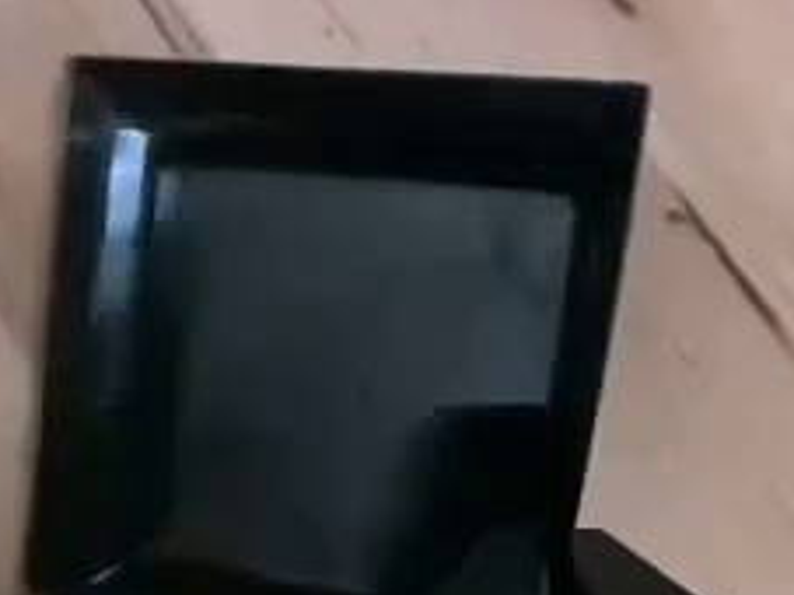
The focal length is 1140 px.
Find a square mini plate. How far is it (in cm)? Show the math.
Location: (344, 232)
Edges: (47, 357), (594, 404)
Apparent size = sqrt((594 - 47)^2 + (404 - 357)^2) = 549 px
Real size ≈ 6.4 cm
Distance = focal length * real size / apparent size = 1140 * 6.4 / 549 = 13.3 cm
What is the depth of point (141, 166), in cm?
13.1
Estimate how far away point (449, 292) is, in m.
0.12
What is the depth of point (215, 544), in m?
0.13
